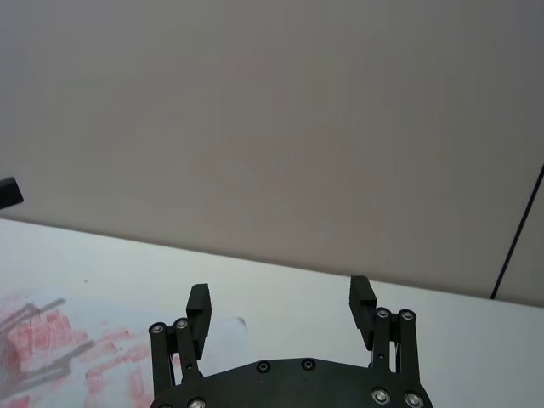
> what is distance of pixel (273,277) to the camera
16.9 inches.
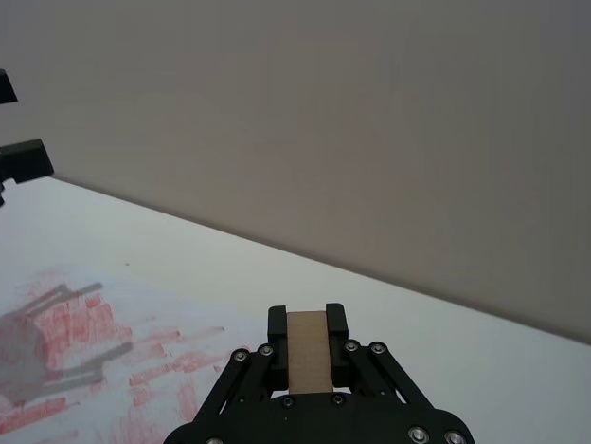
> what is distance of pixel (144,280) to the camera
14.6 inches.
